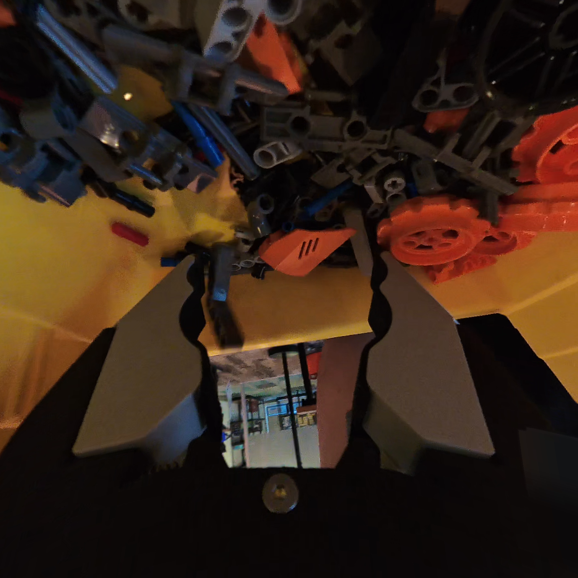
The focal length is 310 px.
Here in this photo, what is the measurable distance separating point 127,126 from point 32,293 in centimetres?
5.4

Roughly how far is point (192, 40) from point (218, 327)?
0.12 metres

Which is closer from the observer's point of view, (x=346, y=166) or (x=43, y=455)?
(x=43, y=455)

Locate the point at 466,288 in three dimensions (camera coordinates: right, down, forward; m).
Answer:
(0.094, -0.001, 0.163)

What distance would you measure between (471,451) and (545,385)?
11.90 inches

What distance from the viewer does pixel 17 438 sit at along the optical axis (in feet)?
0.21

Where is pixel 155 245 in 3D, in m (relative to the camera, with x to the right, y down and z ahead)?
(-0.064, -0.021, 0.148)

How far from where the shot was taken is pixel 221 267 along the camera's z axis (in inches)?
5.66

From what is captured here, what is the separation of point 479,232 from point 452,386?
0.226ft

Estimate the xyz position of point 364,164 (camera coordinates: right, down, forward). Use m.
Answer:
(0.025, -0.042, 0.103)

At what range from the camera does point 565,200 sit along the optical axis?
3.66 inches

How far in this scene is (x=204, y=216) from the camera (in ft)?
0.43

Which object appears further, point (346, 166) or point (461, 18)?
point (346, 166)

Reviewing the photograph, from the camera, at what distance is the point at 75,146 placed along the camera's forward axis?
0.08 metres

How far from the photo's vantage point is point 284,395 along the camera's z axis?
4616 mm

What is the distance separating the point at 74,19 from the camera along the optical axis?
0.06 meters

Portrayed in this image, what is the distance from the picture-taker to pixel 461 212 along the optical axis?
107mm

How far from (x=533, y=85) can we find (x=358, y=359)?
228 millimetres

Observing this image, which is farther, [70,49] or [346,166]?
[346,166]

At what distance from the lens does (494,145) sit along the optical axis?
8.4 cm

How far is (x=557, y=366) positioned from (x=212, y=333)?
16.7 cm
